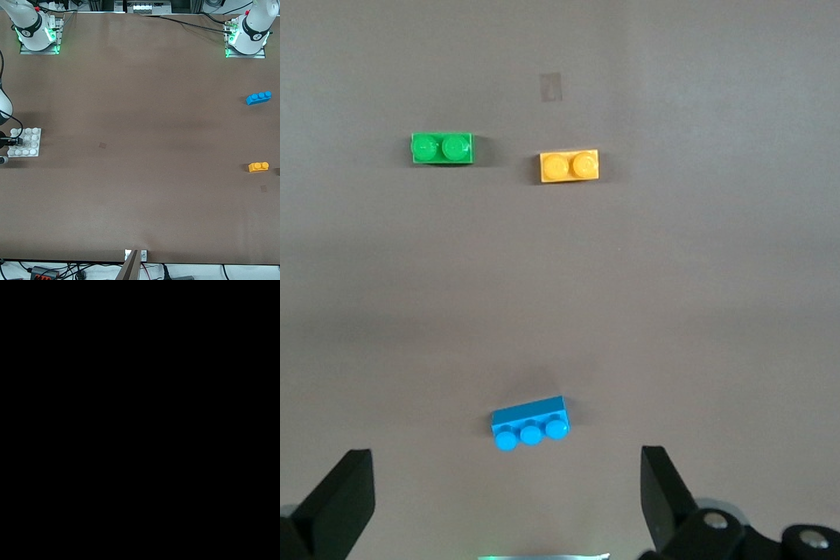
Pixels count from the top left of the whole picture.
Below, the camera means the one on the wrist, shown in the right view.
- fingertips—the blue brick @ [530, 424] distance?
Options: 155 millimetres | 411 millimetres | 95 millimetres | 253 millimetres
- 411 millimetres
